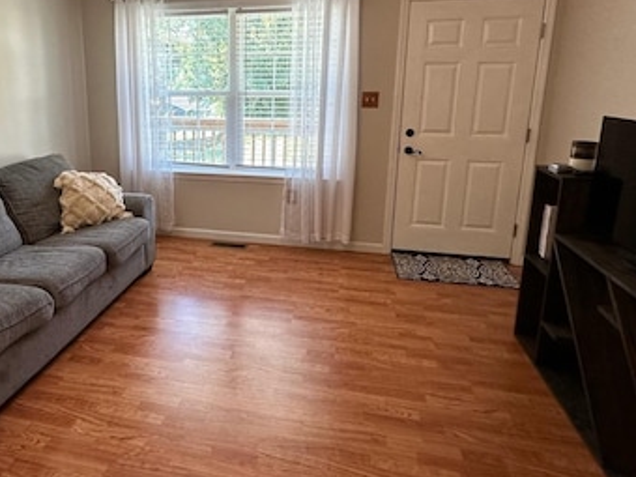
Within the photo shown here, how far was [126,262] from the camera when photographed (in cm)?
304

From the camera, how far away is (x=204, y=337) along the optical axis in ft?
8.98

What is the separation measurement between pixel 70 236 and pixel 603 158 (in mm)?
2947

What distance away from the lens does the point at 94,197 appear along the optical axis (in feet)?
10.0

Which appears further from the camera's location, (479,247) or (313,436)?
(479,247)

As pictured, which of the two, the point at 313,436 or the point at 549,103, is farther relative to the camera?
the point at 549,103

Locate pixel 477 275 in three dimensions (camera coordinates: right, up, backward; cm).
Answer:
(111, -24, -391)

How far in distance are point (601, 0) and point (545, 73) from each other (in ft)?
2.11

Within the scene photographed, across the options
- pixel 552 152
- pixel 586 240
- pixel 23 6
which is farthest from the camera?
pixel 552 152

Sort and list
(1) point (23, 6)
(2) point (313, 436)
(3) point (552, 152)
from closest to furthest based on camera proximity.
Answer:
(2) point (313, 436) < (1) point (23, 6) < (3) point (552, 152)

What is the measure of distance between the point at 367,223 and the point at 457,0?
5.92ft

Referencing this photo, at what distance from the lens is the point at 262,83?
12.7 ft

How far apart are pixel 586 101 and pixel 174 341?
291cm

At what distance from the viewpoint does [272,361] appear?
260 centimetres

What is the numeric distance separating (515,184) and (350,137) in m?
1.26

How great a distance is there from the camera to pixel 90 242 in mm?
2730

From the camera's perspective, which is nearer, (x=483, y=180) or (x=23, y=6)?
(x=23, y=6)

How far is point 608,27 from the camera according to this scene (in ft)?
10.0

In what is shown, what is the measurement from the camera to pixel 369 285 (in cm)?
364

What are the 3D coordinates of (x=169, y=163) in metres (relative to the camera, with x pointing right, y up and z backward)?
(-1.36, 0.68, -4.07)

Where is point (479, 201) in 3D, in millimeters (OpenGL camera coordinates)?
(1187, 324, -4050)

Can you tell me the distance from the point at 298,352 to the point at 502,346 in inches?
44.9

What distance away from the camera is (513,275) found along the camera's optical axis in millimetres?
3959
